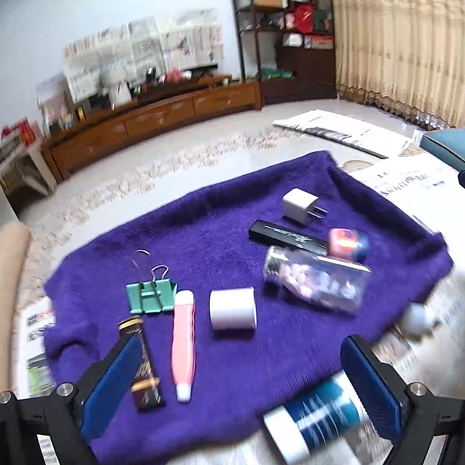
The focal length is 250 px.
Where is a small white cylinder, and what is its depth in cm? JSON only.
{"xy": [232, 308], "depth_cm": 17.0}
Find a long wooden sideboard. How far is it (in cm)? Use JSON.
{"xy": [104, 134], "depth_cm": 145.4}
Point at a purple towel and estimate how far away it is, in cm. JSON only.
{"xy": [196, 235], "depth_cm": 26.1}
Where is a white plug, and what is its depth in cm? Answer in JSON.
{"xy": [300, 207], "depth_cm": 23.9}
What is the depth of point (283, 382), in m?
0.128
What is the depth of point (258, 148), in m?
0.406
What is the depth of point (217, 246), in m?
0.247
